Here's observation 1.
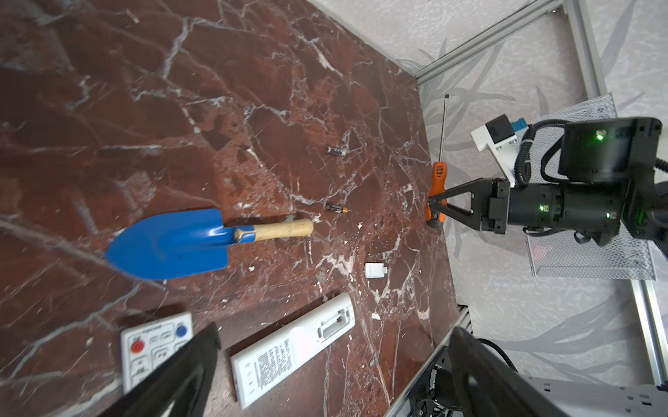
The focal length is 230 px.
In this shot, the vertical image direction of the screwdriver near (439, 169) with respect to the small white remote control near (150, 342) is up.
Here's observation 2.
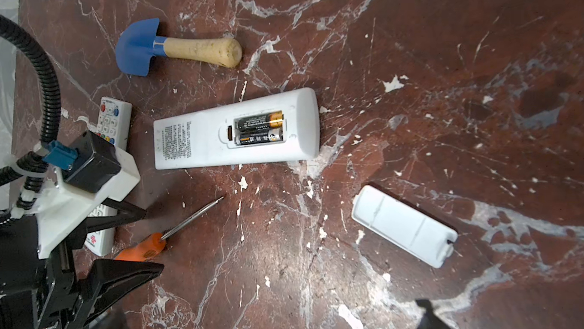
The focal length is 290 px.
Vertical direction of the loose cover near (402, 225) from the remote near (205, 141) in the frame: down
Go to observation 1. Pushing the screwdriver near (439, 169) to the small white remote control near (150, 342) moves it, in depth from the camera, closer
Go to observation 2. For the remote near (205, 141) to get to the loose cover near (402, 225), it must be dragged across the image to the right.
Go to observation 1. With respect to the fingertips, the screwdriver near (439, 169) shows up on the right side of the frame.
